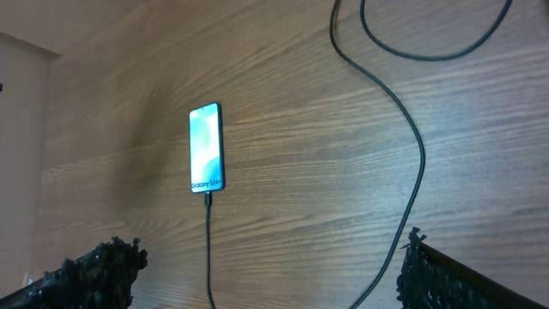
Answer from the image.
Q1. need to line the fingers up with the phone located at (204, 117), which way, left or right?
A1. left

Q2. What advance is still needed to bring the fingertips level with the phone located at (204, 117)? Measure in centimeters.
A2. 42.1

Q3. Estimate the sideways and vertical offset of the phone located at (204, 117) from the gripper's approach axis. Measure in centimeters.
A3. left 12.7, down 8.1

